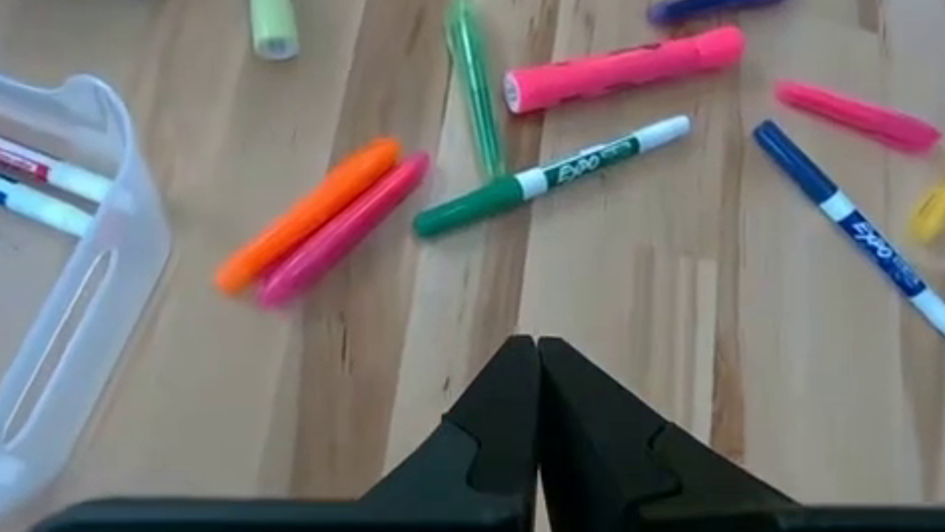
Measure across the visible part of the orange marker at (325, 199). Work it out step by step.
Actual size ≈ 8.9 cm
Opposite edges: (220, 289), (394, 142)
Size in the image = √((394 − 220)² + (289 − 142)²) = 228 px
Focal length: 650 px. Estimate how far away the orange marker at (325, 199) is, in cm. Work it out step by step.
Distance from the camera = focal length × actual size ÷ size in the image = 650 × 8.9 ÷ 228 = 25.4 cm
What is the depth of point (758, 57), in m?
0.325
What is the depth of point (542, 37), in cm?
30.3
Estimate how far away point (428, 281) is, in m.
0.264
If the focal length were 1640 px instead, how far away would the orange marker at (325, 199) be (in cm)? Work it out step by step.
Distance from the camera = focal length × actual size ÷ size in the image = 1640 × 8.9 ÷ 228 = 64.0 cm
